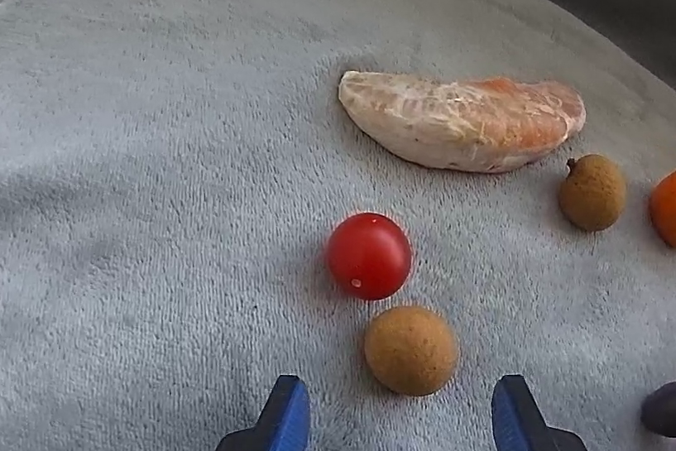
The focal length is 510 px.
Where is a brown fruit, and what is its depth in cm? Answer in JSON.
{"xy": [409, 340], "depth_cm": 13.7}
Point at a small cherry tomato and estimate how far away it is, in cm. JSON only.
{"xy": [367, 254], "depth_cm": 14.0}
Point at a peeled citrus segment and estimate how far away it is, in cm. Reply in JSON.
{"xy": [482, 127], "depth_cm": 16.5}
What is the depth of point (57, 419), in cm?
10.7
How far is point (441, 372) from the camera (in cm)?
14.0
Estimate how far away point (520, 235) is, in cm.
18.5
